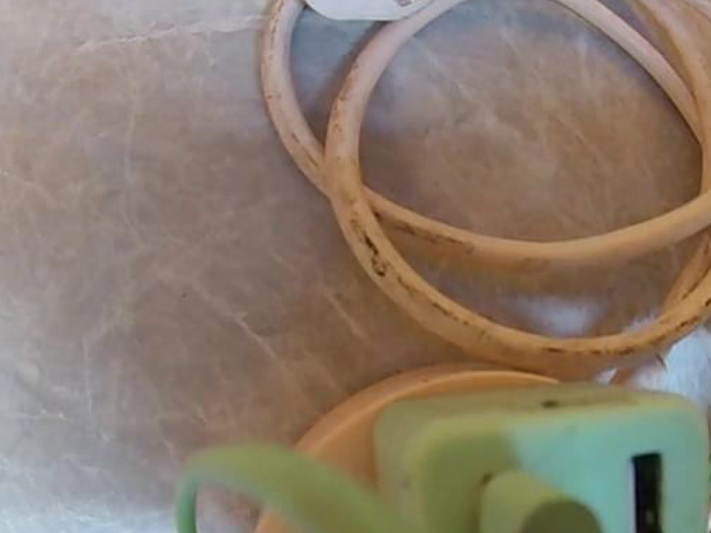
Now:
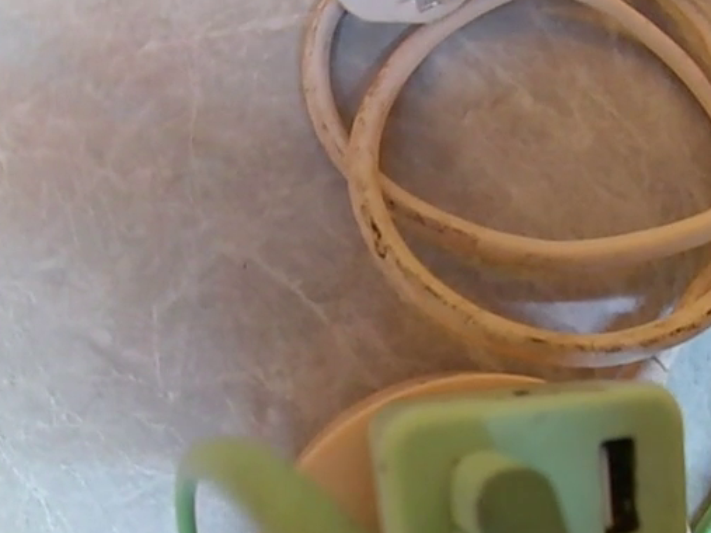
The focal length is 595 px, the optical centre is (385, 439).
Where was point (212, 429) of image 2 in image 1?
[150, 473]
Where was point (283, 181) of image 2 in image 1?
[228, 201]
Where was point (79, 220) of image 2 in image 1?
[4, 240]
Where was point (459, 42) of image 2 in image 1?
[422, 55]
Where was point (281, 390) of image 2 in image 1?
[223, 431]
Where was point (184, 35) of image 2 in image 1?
[125, 35]
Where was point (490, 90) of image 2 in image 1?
[452, 108]
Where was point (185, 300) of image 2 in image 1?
[119, 332]
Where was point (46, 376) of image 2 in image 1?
out of view
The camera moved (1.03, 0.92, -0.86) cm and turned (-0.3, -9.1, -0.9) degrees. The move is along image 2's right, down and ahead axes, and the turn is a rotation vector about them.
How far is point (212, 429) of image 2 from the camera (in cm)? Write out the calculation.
In image 1: (150, 473)
Lens distortion: too large to triangulate
Estimated depth ≈ 14.9 cm
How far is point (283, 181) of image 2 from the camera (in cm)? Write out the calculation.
In image 1: (228, 201)
Lens distortion: too large to triangulate
Estimated depth ≈ 13.7 cm
